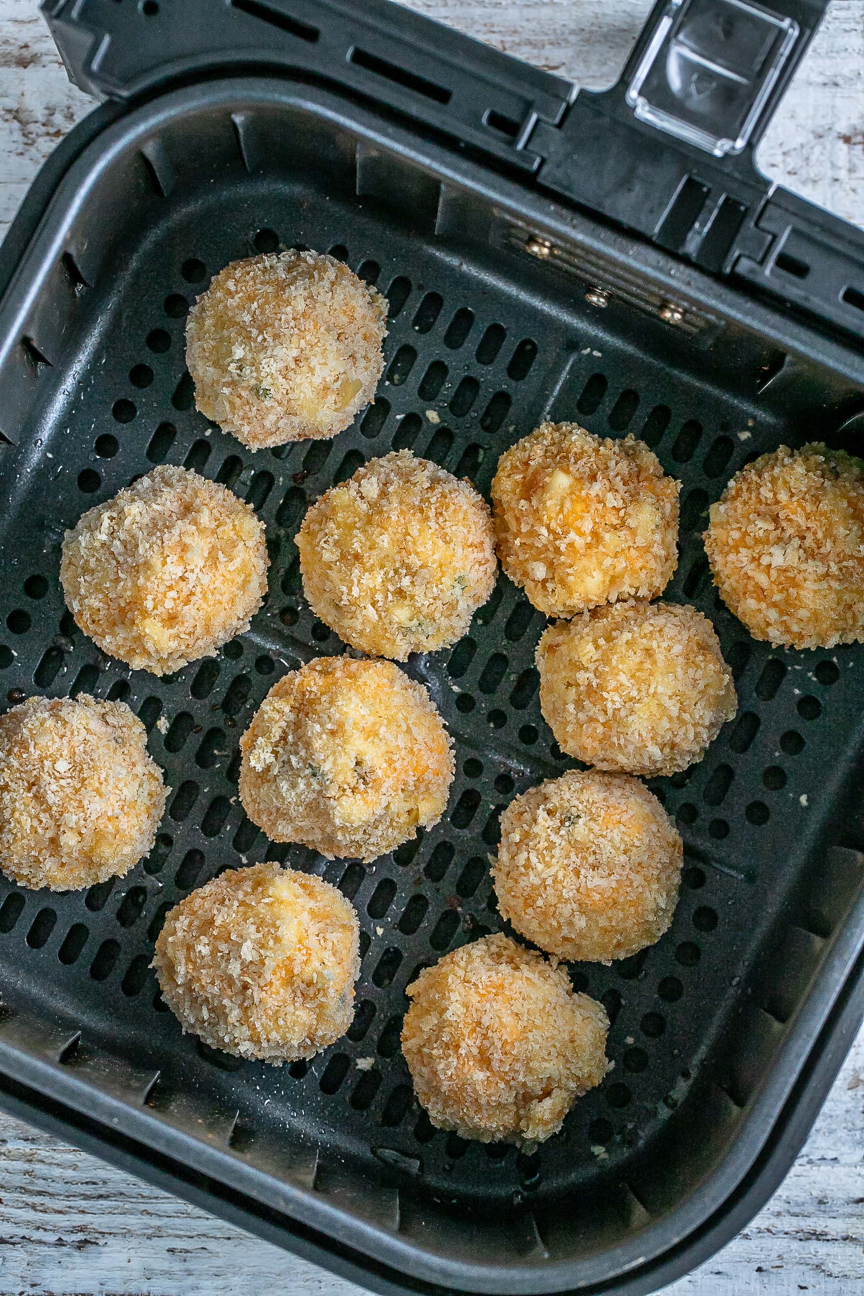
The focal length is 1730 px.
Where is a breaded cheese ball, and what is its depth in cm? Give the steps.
Position in the image: (346, 758)
Opposite edges: (240, 769), (450, 751)
Size in the image = √((450 - 240)² + (769 - 751)²) = 211 px
Actual size ≈ 4.7 cm
Depth = focal length · actual size / size in the image = 1730 · 4.7 / 211 = 38.5 cm
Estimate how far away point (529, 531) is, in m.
0.39
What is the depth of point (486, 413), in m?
0.41
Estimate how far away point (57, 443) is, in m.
0.40
